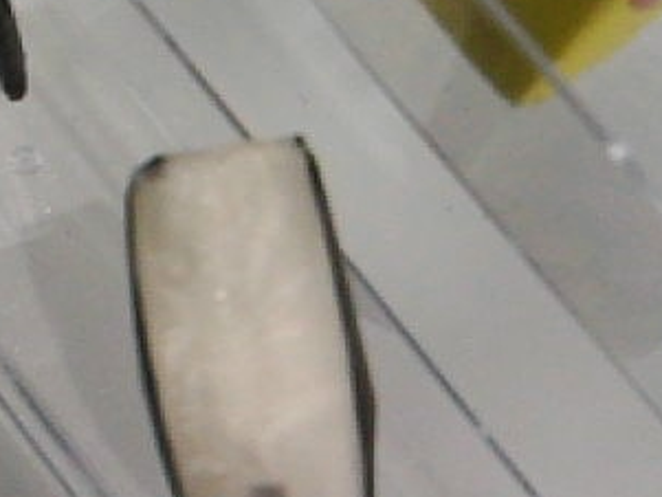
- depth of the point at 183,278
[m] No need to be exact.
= 0.09
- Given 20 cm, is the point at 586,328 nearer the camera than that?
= No.
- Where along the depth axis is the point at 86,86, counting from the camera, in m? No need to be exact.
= 0.28
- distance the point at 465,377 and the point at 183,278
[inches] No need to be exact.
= 8
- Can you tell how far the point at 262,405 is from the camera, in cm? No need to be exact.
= 9
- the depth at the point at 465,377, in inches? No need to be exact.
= 11
